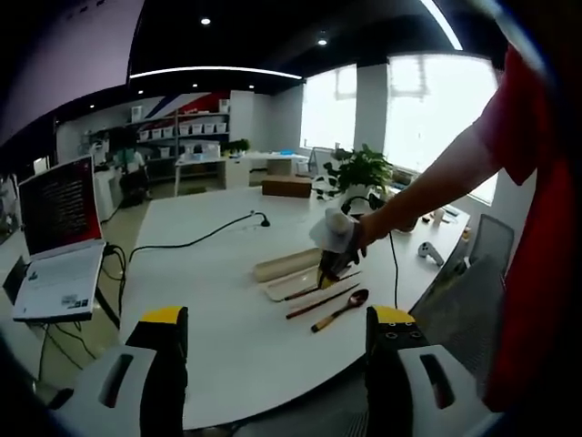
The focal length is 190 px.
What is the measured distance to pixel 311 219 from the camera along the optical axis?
0.872m

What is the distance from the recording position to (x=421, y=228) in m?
0.860

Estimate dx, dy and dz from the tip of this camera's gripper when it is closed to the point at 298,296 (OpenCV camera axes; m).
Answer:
(0.035, 0.133, 0.321)

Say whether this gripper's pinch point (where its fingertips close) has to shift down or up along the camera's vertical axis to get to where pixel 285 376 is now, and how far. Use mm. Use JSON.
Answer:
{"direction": "down", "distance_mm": 219}

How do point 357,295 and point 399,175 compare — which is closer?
point 357,295

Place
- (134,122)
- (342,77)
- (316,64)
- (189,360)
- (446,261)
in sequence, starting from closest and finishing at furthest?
1. (189,360)
2. (446,261)
3. (342,77)
4. (316,64)
5. (134,122)

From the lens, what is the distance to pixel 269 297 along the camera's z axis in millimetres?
437

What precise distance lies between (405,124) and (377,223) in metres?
2.901

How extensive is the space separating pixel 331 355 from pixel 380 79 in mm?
3565

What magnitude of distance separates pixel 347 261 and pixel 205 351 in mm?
333

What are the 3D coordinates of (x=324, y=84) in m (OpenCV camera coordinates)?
(0.916, -3.229, 3.650)

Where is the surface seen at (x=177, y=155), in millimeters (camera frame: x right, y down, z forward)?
(-3188, -1950, 4836)

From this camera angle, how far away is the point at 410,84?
187.8 centimetres

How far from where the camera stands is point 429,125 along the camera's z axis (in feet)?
6.142

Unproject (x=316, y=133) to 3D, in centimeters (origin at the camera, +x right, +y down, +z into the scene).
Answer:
(75.4, -209.7, 423.7)

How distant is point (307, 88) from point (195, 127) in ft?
10.925

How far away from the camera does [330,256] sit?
0.394 meters

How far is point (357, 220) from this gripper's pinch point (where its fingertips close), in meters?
0.262

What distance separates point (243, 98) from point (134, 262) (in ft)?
20.474

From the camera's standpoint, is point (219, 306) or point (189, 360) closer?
point (189, 360)

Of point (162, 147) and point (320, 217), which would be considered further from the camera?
point (162, 147)

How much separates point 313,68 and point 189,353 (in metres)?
5.328

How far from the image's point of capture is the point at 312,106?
4180 millimetres

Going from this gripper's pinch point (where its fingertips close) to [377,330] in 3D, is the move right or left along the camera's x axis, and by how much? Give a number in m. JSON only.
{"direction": "right", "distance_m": 0.047}

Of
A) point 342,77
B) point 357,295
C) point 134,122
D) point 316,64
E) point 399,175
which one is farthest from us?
point 134,122

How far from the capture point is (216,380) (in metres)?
0.232

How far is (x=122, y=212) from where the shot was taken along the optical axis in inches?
112.03
